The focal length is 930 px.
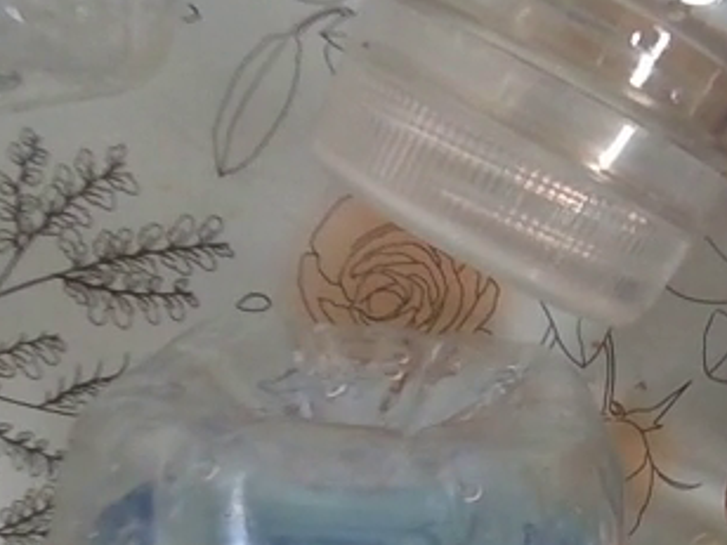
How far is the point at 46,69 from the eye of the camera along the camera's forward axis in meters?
0.128

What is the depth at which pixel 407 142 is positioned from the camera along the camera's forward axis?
3.24 inches

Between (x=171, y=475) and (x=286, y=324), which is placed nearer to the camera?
(x=171, y=475)

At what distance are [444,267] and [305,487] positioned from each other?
0.049 meters

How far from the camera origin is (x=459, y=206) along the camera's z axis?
0.081 meters

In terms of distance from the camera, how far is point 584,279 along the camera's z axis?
0.276 feet

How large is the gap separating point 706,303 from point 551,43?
5.9 centimetres

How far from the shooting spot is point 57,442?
13.7cm

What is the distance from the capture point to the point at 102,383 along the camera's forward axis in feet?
0.443

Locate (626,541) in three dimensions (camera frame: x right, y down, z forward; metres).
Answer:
(0.037, 0.038, 0.130)

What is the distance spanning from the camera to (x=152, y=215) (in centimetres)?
13.0

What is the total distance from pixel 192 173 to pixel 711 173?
0.069m

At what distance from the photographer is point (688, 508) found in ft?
0.425

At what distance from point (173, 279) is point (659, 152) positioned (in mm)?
72

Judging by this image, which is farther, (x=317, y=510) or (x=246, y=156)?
(x=246, y=156)

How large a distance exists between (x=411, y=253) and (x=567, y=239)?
47mm

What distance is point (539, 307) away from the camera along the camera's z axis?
12.7 centimetres

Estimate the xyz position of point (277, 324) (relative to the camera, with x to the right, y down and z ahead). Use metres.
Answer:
(-0.012, 0.007, 0.130)

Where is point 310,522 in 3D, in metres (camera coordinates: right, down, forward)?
(-0.005, 0.023, 0.085)

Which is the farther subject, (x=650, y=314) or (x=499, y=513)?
(x=650, y=314)
